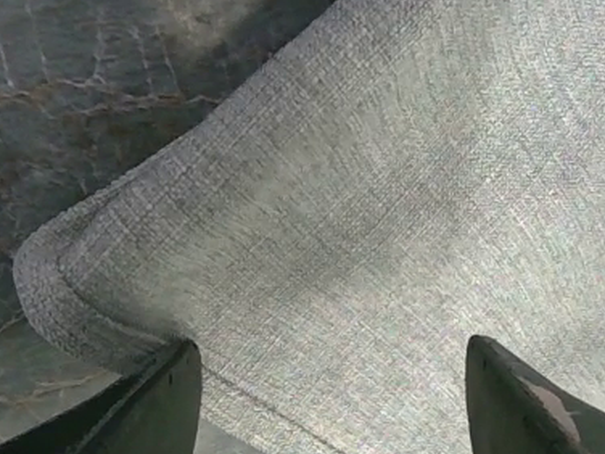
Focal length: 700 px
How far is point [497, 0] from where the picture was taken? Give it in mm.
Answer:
143 mm
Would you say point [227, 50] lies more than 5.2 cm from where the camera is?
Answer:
yes
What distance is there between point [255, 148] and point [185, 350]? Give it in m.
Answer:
0.042 m
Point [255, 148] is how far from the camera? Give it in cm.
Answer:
13.1 cm
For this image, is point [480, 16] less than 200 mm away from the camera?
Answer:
yes
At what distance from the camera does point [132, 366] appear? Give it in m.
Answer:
0.140 m
